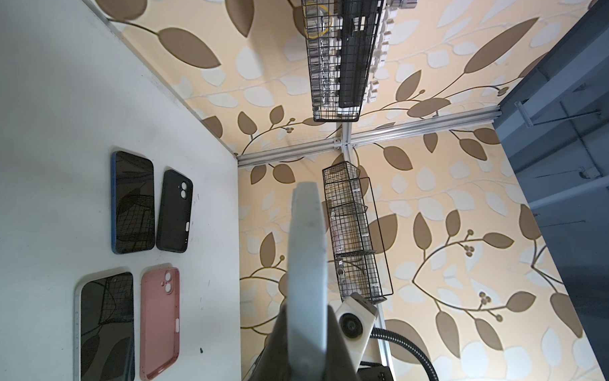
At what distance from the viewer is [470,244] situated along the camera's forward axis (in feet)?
2.25

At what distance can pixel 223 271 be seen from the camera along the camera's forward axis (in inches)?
24.03

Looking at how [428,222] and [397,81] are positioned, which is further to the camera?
[428,222]

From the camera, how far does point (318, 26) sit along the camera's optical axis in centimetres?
27.6

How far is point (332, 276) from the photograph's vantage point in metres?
0.72

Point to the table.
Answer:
(38,129)

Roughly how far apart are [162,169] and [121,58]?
0.608ft

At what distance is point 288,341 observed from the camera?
0.206 ft

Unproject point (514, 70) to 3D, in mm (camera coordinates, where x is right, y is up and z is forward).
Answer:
(590, 316, 624)

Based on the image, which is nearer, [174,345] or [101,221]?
[101,221]

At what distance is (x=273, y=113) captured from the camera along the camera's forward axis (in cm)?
67.5

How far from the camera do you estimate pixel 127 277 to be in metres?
0.33

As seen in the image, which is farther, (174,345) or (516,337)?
(516,337)

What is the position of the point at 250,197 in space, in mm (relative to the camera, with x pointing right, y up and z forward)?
(-205, -24, 854)

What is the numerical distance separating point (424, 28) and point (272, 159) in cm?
58.3

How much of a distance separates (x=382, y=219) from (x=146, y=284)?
64.3 cm

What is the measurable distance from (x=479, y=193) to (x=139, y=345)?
3.054 ft

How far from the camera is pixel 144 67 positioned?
1.443 feet
